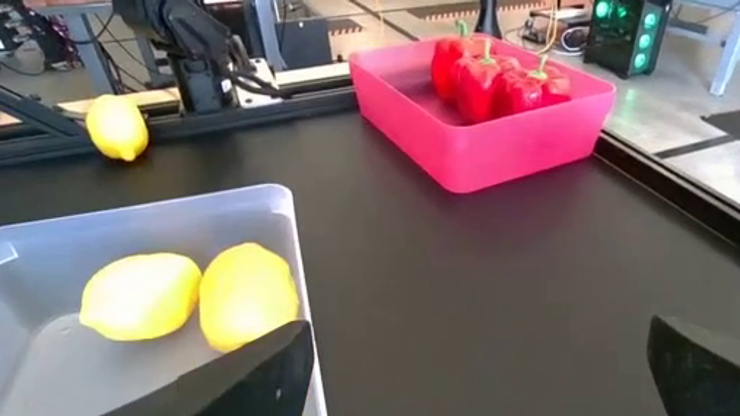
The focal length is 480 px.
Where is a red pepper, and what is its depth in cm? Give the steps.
Location: (461, 45)
Edges: (435, 86), (467, 34)
Size in the image = √((467 − 435)² + (86 − 34)²) = 61 px
Actual size ≈ 6.7 cm
Depth = focal length × actual size / size in the image = 480 × 6.7 / 61 = 52.7 cm
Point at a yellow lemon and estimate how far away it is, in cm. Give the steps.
Location: (117, 130)
Edges: (97, 146), (136, 107)
Size in the image = √((136 − 97)² + (146 − 107)²) = 55 px
Actual size ≈ 5.6 cm
Depth = focal length × actual size / size in the image = 480 × 5.6 / 55 = 48.9 cm
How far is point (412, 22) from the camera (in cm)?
399.8
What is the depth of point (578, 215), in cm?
40.0
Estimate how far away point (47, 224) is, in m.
0.29
